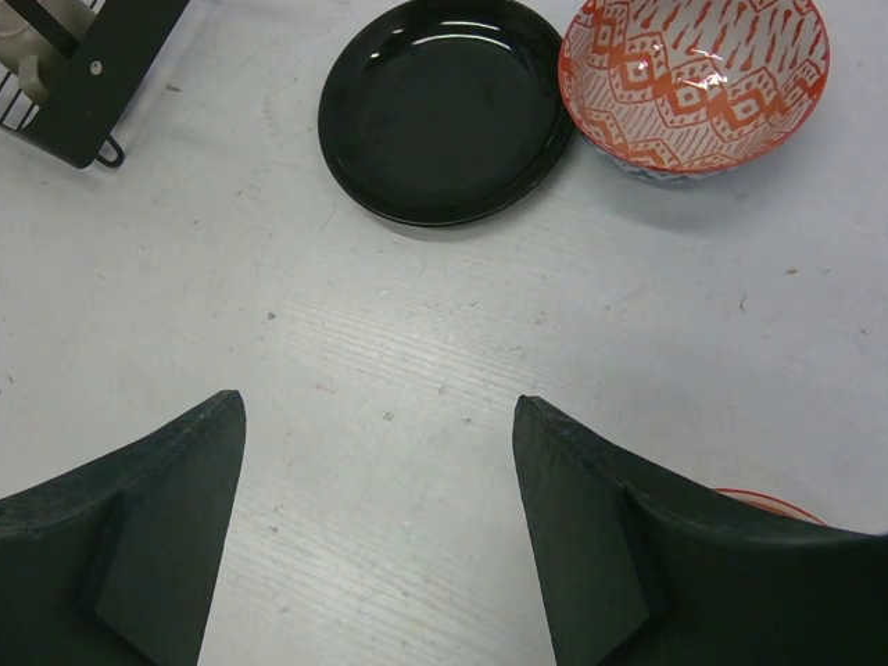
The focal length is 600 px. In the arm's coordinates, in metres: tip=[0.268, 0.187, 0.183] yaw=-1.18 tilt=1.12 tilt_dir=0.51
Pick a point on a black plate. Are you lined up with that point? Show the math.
Black plate: at (444, 121)
Going straight down, the gripper lands at: (462, 441)
Error right in the image ≈ -0.005 m
Error up in the image ≈ 0.186 m
Image right, in the arm's axes = (cos(yaw), sin(yaw)) = (cos(-1.18), sin(-1.18)) = (0.381, -0.925)
Image up, in the arm's axes = (-sin(yaw), cos(yaw)) = (0.925, 0.381)
Move = error right * image right + error up * image up = -0.005 * (0.381, -0.925) + 0.186 * (0.925, 0.381) = (0.170, 0.075) m
Goal = tip + move = (0.268, 0.187) + (0.170, 0.075) = (0.438, 0.262) m
Distance to move = sqrt(0.170^2 + 0.075^2) = 0.186 m
Lined up (within 0.02 m)? 0.186 >= 0.02, so no
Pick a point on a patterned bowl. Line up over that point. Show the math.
Patterned bowl: at (694, 75)
Going straight down, the gripper lands at: (462, 441)
Error right in the image ≈ 0.132 m
Error up in the image ≈ 0.192 m
Image right, in the arm's axes = (cos(yaw), sin(yaw)) = (cos(-1.18), sin(-1.18)) = (0.381, -0.925)
Image up, in the arm's axes = (-sin(yaw), cos(yaw)) = (0.925, 0.381)
Move = error right * image right + error up * image up = 0.132 * (0.381, -0.925) + 0.192 * (0.925, 0.381) = (0.228, -0.049) m
Goal = tip + move = (0.268, 0.187) + (0.228, -0.049) = (0.496, 0.138) m
Distance to move = sqrt(0.228^2 + (-0.049)^2) = 0.233 m
Lined up already (within 0.02 m)? 0.233 >= 0.02, so no
